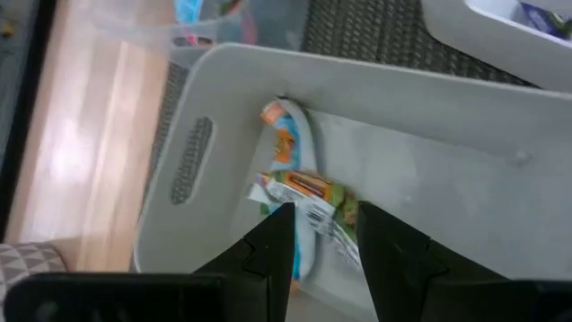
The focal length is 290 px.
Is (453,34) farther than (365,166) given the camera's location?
No

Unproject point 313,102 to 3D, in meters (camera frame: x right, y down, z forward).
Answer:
(0.019, -0.041, 0.202)

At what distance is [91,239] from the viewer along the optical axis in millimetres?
303

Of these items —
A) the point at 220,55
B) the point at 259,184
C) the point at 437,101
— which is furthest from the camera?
the point at 259,184

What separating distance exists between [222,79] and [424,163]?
13.8 centimetres

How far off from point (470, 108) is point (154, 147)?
0.863 ft

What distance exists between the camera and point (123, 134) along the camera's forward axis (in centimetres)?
30.6

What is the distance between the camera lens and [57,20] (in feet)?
1.282

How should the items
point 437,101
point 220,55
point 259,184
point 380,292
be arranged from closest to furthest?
point 380,292, point 437,101, point 220,55, point 259,184

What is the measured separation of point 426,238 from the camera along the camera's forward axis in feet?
0.240

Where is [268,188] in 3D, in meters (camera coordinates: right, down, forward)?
(-0.010, 0.016, 0.172)

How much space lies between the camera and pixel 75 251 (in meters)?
0.309

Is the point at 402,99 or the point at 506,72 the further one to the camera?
the point at 506,72

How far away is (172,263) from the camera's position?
0.572ft

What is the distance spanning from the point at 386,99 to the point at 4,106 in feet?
1.543

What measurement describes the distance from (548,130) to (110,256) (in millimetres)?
349

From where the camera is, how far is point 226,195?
0.220 metres

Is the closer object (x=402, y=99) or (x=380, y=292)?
(x=380, y=292)

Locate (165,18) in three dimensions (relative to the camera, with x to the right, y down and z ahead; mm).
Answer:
(-128, -151, 308)

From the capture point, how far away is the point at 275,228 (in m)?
0.083

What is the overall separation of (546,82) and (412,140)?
0.073 meters

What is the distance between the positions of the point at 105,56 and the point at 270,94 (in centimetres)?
25.1

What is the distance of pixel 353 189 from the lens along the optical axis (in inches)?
7.93
